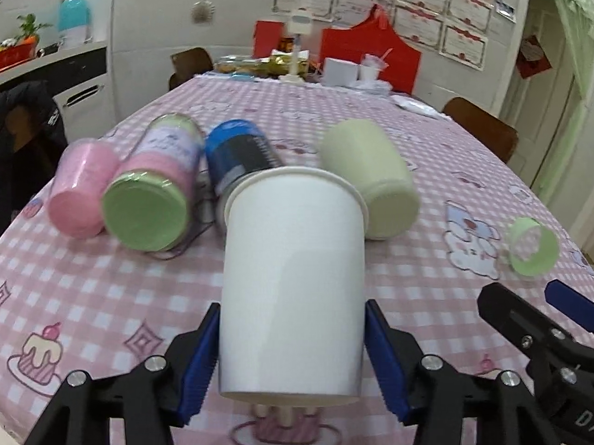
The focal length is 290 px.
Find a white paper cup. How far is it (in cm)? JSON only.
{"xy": [293, 271], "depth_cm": 9.7}
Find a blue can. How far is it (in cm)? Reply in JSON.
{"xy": [237, 148], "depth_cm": 20.7}
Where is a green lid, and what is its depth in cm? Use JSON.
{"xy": [144, 208], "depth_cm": 17.2}
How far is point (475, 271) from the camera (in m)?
0.233
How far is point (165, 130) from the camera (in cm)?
21.4
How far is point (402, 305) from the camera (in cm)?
19.3
